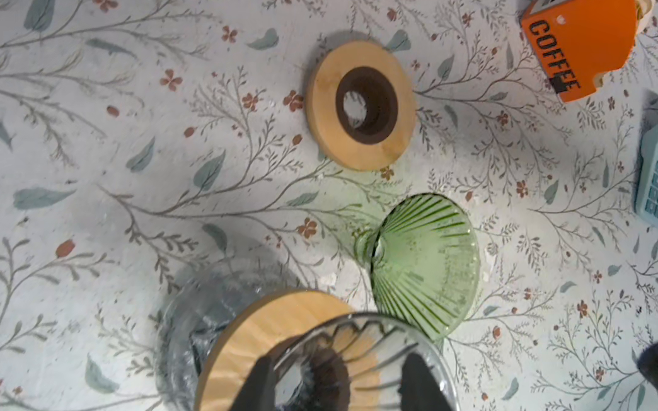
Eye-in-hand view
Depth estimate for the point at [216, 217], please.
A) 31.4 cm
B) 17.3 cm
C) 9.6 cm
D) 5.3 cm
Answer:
A
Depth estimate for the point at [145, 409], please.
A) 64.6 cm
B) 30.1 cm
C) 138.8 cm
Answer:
B
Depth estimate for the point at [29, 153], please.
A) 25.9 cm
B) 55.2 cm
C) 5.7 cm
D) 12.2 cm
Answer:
A
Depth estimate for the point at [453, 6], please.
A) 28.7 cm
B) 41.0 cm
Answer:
B
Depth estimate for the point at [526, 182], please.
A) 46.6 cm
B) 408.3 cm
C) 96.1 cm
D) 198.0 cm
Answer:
A
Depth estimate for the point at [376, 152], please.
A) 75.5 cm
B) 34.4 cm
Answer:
B
